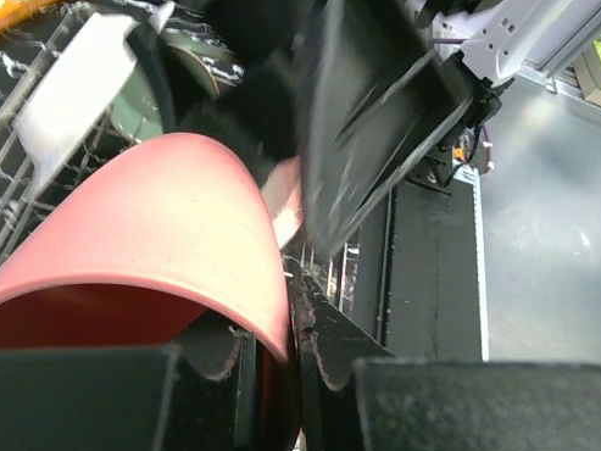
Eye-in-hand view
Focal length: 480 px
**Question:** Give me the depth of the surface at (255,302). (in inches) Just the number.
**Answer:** 3.9

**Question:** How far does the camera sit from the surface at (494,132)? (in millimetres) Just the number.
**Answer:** 762

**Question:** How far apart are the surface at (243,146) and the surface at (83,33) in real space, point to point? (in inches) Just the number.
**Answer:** 7.7

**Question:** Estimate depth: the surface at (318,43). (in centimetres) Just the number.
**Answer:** 14.4

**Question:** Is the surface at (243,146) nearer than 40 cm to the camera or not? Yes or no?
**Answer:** yes

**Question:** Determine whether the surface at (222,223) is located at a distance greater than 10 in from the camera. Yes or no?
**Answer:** no

